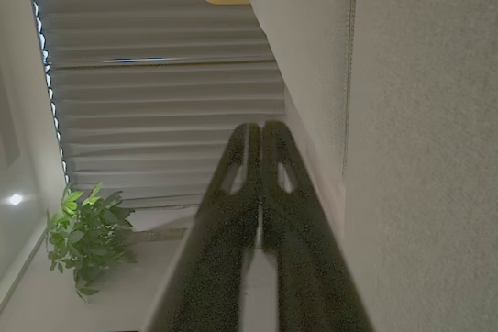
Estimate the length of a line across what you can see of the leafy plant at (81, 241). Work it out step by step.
Actual size ≈ 61.3 cm
Edges: (47, 243), (129, 240)
Size in pixels = √((129 - 47)² + (243 - 240)²) = 82 px
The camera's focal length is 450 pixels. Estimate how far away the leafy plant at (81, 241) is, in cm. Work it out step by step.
Distance = focal length × actual size / size in pixels = 450 × 61.3 / 82 = 336.4 cm
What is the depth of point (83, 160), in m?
4.19
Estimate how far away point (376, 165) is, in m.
0.33
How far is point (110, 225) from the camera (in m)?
3.53
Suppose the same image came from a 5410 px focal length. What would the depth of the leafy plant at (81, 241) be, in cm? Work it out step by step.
Distance = focal length × actual size / size in pixels = 5410 × 61.3 / 82 = 4044.3 cm
